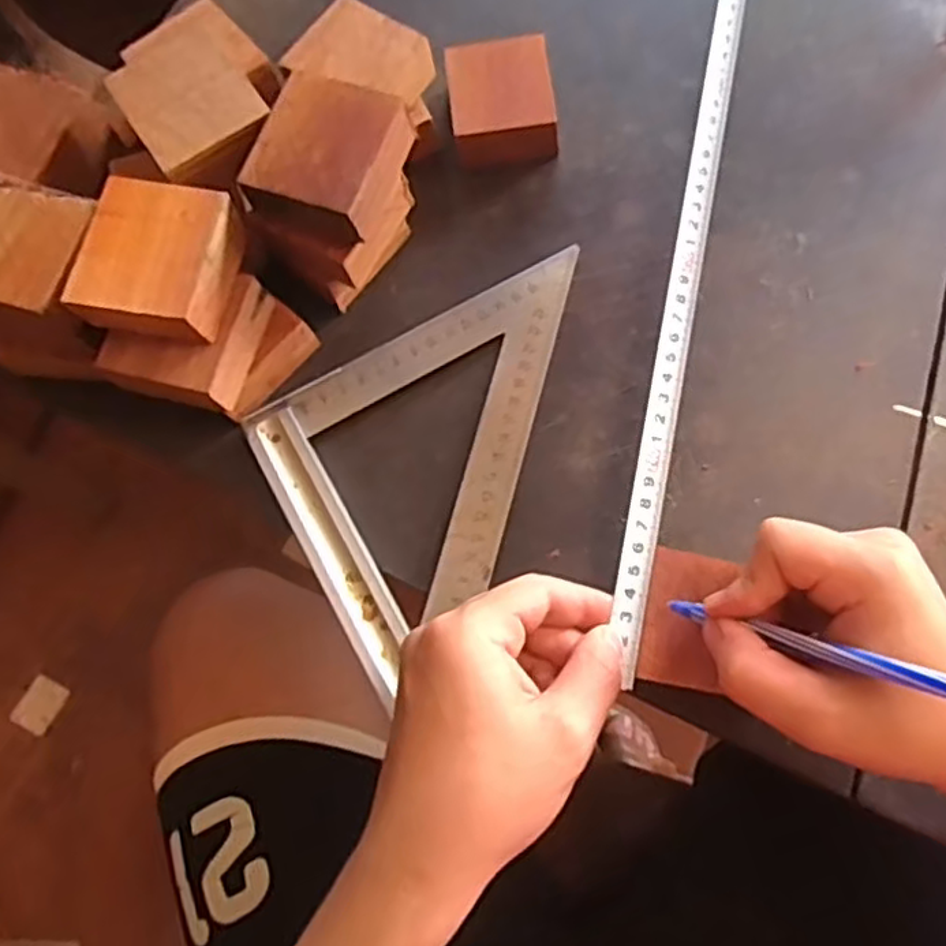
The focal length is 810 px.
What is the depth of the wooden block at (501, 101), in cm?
44.4
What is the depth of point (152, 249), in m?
0.341
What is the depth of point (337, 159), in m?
0.357
